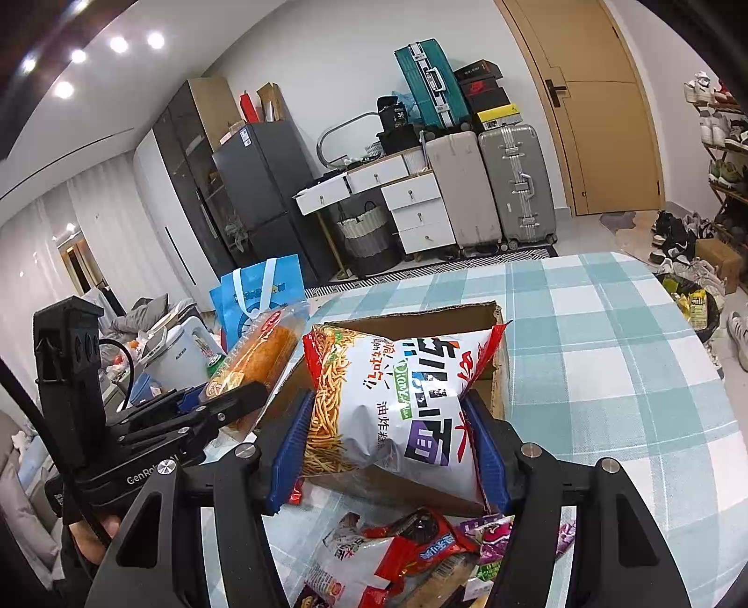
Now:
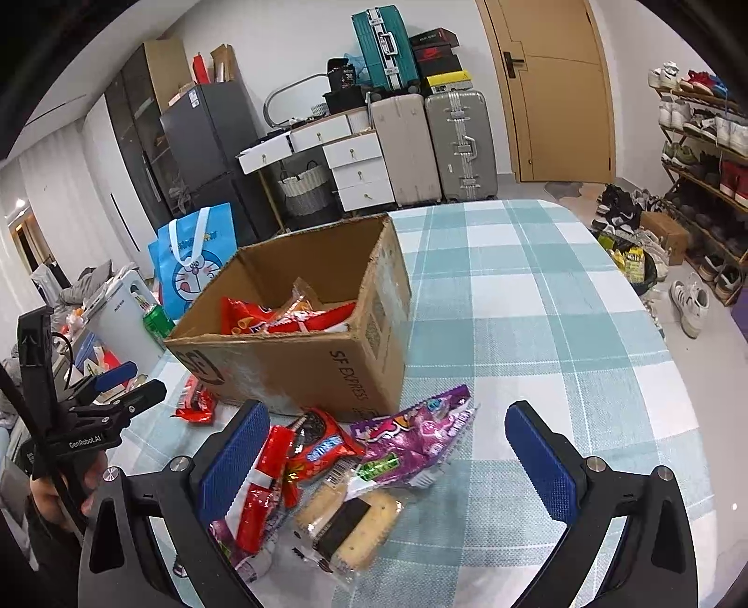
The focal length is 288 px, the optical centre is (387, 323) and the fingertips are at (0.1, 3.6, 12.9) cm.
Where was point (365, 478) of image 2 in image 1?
[483, 578]
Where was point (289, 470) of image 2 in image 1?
[402, 567]
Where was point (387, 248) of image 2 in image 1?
[504, 347]
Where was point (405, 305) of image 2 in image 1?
[509, 392]
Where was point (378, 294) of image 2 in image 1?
[502, 399]
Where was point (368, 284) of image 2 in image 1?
[498, 398]
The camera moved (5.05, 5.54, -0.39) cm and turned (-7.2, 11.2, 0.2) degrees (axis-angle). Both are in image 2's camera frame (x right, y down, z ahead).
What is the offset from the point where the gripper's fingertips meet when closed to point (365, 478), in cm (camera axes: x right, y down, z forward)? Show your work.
Same point in image 1: (483, 578)
Lens distortion: too large to triangulate
Depth ≈ 15.9 cm
Right of the camera ≈ -1.4 cm
Down from the camera ≈ 9.5 cm
Offset = (right, down, depth) - fingertips = (-1.4, 9.5, 15.9) - (0.1, 3.6, 12.9) = (-1.5, 5.9, 3.0) cm
Between the fingers? no
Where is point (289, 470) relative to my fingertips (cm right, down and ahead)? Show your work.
Same point in image 1: (402, 567)
Lens distortion: too large to triangulate
Depth ≈ 19.1 cm
Right of the camera ≈ -7.5 cm
Down from the camera ≈ 11.2 cm
Offset = (right, down, depth) - fingertips = (-7.5, 11.2, 19.1) - (0.1, 3.6, 12.9) = (-7.6, 7.6, 6.2) cm
Between the fingers? no
